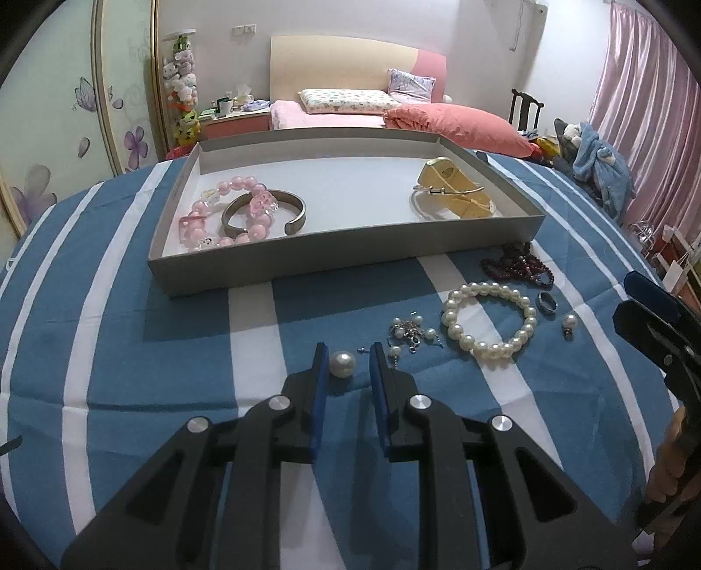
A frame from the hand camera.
> Do you think point (x=265, y=85) or point (x=247, y=154) is closer to the camera?
point (x=247, y=154)
> Do you think point (x=326, y=476) or point (x=296, y=411) is closer to the camera?
point (x=296, y=411)
> Do you think point (x=391, y=187) or point (x=286, y=514) is closer to the camera?
point (x=286, y=514)
> Need depth of point (x=316, y=94) from the camera.
roughly 149.9 cm
> Calculate the distance from point (x=326, y=476) to point (x=286, y=514).
roughly 2.6 cm
